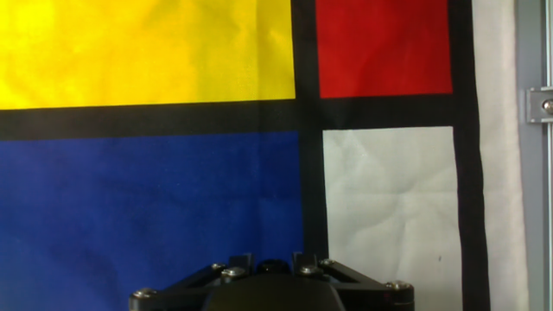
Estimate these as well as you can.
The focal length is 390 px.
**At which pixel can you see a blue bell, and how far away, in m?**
No blue bell in view

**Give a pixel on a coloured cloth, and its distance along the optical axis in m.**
(173, 190), 0.324 meters

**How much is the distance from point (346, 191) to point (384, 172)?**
About 0.035 meters

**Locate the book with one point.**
Book not visible

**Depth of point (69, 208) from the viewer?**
About 0.326 meters

